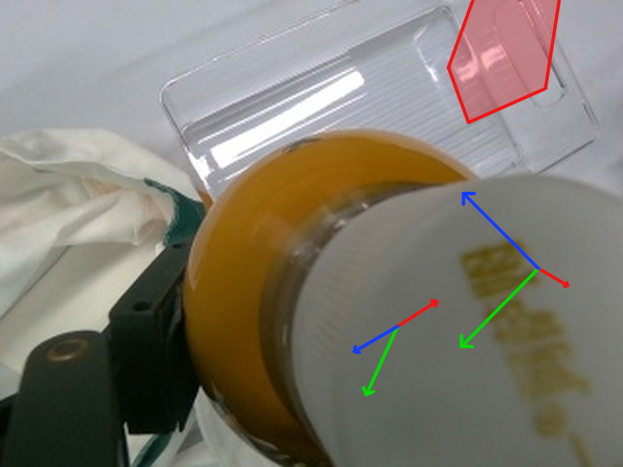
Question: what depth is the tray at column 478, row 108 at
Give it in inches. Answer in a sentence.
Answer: The camera's distance to the tray at column 478, row 108 comes out to 14.0 inches.

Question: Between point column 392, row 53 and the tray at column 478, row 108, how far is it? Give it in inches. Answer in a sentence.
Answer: Point column 392, row 53 lies at a distance from the tray at column 478, row 108 of about 3.4 inches.

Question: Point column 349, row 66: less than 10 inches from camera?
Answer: no

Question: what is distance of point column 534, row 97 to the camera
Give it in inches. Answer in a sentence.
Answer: The camera is separated from point column 534, row 97 by 14.5 inches.

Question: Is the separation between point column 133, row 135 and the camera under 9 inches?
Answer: no

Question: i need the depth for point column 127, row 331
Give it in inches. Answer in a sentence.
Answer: The photo places point column 127, row 331 at a depth of 3.1 inches.

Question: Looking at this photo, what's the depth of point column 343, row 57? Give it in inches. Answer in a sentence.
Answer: Point column 343, row 57 has a depth from the camera of 13.1 inches.

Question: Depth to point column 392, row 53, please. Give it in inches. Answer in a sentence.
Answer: The camera is separated from point column 392, row 53 by 13.5 inches.

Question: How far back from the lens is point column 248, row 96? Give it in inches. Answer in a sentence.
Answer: Looking through the camera, point column 248, row 96 is about 12.6 inches away.

